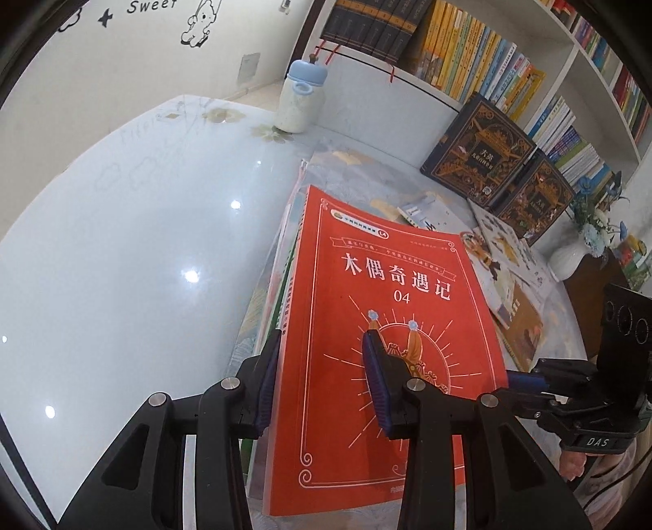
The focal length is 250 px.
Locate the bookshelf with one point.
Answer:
[468,49]

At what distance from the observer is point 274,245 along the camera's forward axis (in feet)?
0.772

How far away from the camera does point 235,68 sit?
1.800 meters

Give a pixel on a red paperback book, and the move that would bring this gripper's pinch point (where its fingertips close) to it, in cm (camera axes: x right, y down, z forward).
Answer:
[387, 326], offset (4.1, -0.1, 2.1)

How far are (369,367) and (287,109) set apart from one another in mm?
425

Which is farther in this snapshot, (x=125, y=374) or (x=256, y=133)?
(x=256, y=133)

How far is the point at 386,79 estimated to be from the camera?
37.2 centimetres

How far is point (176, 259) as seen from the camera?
19.0cm

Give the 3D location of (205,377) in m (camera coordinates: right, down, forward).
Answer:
(-0.080, 0.072, 0.146)

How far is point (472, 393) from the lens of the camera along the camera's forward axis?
0.424ft

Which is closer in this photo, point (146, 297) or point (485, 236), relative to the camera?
point (146, 297)

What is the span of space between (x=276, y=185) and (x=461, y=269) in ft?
0.757

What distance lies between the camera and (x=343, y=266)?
0.552ft

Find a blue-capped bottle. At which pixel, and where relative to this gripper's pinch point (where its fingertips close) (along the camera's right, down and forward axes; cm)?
(301, 97), offset (-3.6, -32.2, 20.9)

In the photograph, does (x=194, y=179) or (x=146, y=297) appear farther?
(x=194, y=179)

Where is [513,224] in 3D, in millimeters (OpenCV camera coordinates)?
(511, -129, 525)

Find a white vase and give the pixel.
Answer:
[571, 256]

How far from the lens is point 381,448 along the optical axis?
10.1 cm

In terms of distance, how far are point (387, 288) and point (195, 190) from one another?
0.228 metres

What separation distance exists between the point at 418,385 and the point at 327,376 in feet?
0.164

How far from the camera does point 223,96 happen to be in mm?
1890
